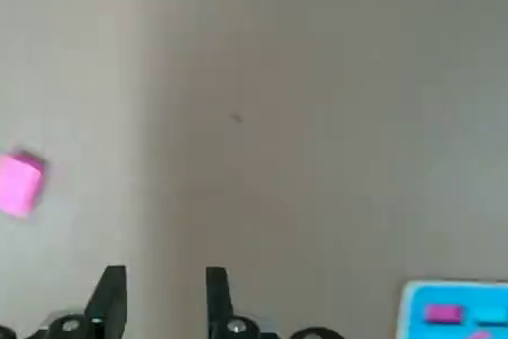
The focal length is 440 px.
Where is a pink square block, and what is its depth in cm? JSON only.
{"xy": [18, 177], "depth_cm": 26.7}
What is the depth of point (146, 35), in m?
0.27
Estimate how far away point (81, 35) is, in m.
0.27
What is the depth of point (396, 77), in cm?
26.8
